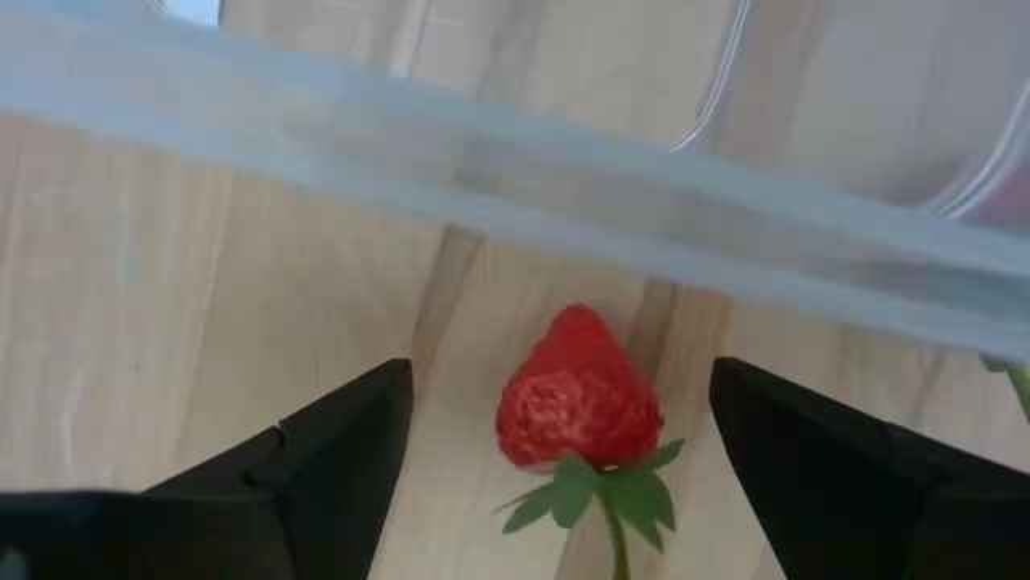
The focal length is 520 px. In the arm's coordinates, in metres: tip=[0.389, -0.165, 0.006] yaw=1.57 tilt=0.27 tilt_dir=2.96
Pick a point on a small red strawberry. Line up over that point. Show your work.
Small red strawberry: at (576, 405)
Where the gripper would land: (567, 386)
Offset right in the picture ≈ -0.001 m
Offset up in the picture ≈ 0.000 m
Picture right, in the arm's axes = (cos(yaw), sin(yaw)) = (cos(1.57), sin(1.57)) = (0.001, 1.000)
Picture up, in the arm's axes = (-sin(yaw), cos(yaw)) = (-1.000, 0.001)
Move = offset right × picture right + offset up × picture up = -0.001 × (0.001, 1.000) + 0.000 × (-1.000, 0.001) = (0.000, -0.001) m
New position = tip + move = (0.389, -0.165) + (0.000, -0.001) = (0.389, -0.166) m
Length of the move = √(0.000² + (-0.001)²) = 0.001 m
Lined up to begin with (within 0.02 m)? 0.001 < 0.02, so yes
